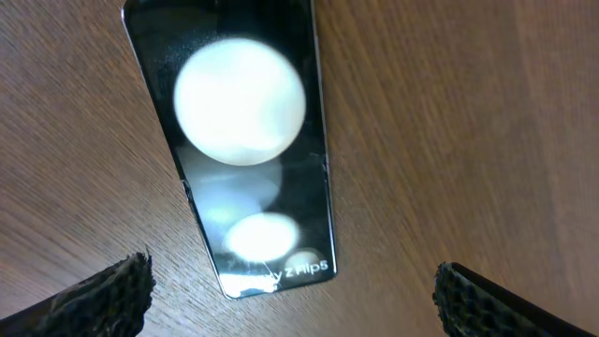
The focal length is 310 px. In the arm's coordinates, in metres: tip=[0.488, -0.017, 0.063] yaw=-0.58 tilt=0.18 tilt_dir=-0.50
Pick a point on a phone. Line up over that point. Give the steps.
Phone: pixel (260, 199)
Spot straight below the gripper: (275, 180)
Error right in the image ≈ -0.008 m
Error up in the image ≈ -0.011 m
Image right, in the arm's axes = (cos(yaw), sin(yaw)) = (cos(-0.58), sin(-0.58)) = (0.836, -0.548)
Image up, in the arm's axes = (-sin(yaw), cos(yaw)) = (0.548, 0.836)
Move = error right × image right + error up × image up = -0.008 × (0.836, -0.548) + (-0.011) × (0.548, 0.836) = (-0.013, -0.005) m
New position = tip + move = (0.488, -0.017) + (-0.013, -0.005) = (0.475, -0.022) m
Length of the move = √((-0.013)² + (-0.005)²) = 0.014 m
Lined up already (within 0.02 m)? 0.014 < 0.02, so yes
